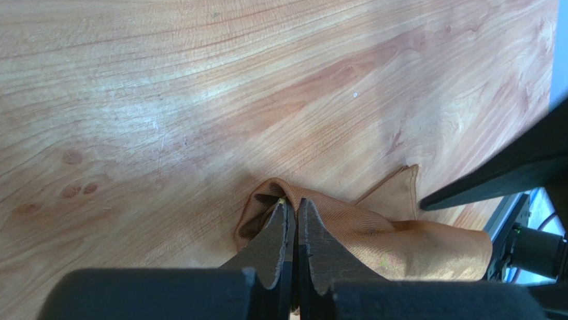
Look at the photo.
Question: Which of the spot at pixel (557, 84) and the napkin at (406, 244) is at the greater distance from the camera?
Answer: the spot at pixel (557, 84)

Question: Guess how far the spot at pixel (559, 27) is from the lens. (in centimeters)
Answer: 53.2 centimeters

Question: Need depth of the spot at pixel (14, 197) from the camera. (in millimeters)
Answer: 99 millimeters

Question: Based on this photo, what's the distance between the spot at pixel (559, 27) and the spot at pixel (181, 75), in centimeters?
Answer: 66.4 centimeters

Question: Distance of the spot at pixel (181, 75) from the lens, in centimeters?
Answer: 12.6 centimeters

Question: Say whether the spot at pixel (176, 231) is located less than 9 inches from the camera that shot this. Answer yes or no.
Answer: yes

